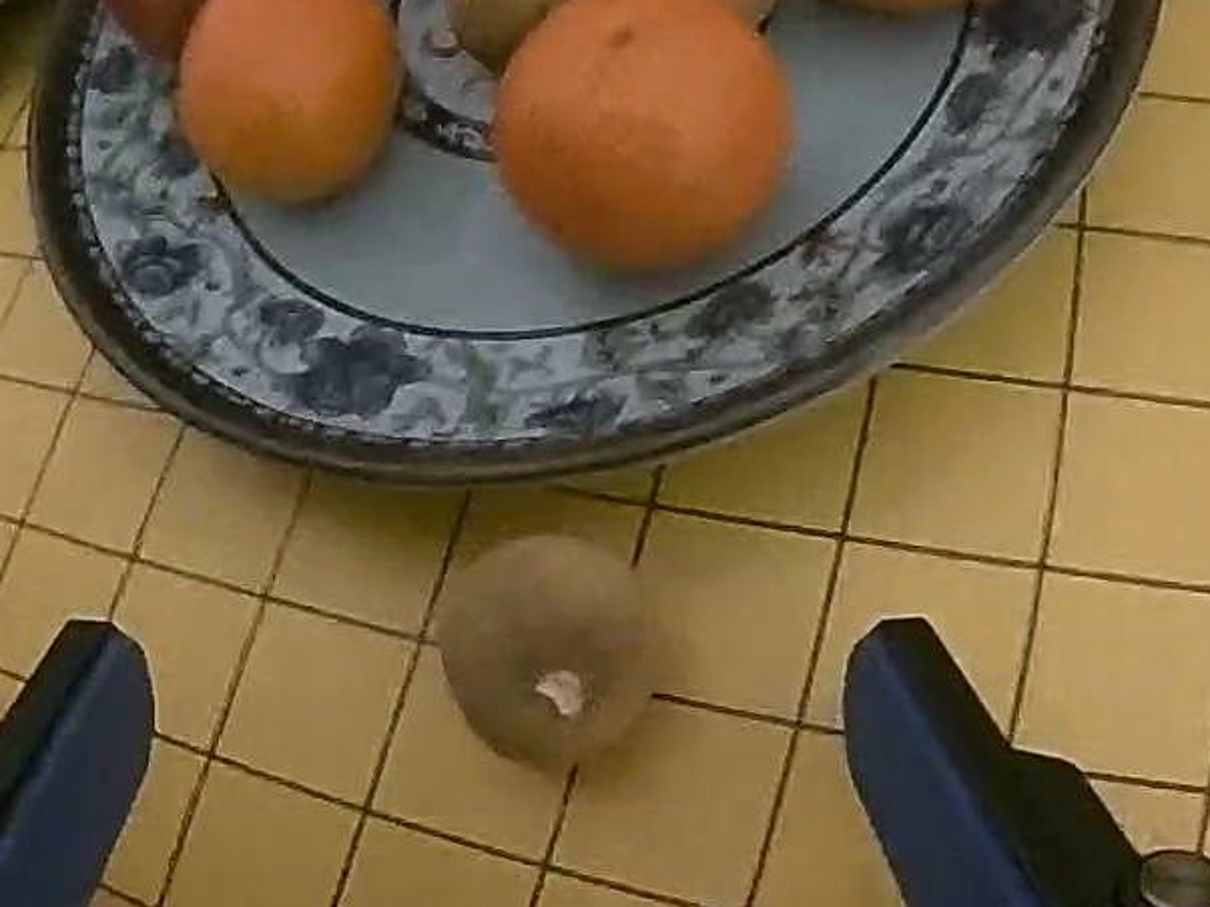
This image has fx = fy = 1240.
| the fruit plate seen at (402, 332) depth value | 162 millimetres |
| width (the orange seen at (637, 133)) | 33 millimetres |
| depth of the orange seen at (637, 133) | 133 millimetres |
